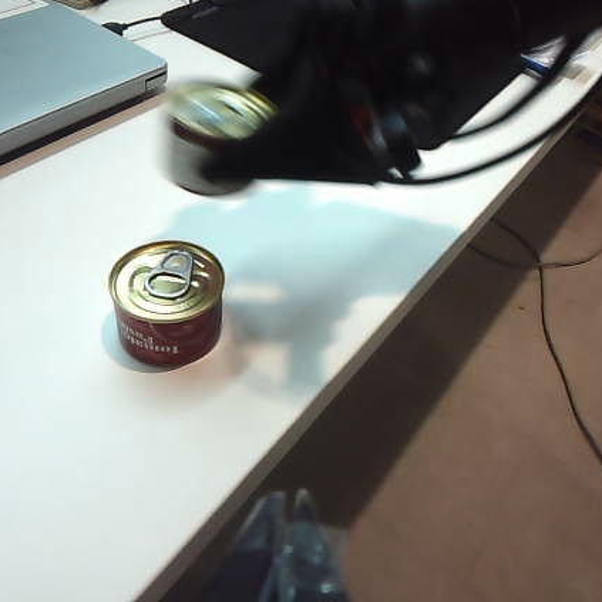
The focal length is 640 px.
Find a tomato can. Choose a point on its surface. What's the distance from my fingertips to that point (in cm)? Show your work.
Where the fingertips would meet: pixel (287, 521), depth ~ 9.5 cm
Tomato can: pixel (165, 285), depth ~ 31.1 cm
Ahead = object depth - fingertip depth = 31.1 - 9.5 = 21.6 cm
Right of the fingertips ~ -8.0 cm
Down from the fingertips ~ -2.7 cm
Straight-line distance = sqrt(ahead**2 + right**2 + down**2) = sqrt(21.6**2 + (-8.0)**2 + (-2.7)**2) = 23.2 cm
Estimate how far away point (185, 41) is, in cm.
56.1
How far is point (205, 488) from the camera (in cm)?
28.0
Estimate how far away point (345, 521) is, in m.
0.961
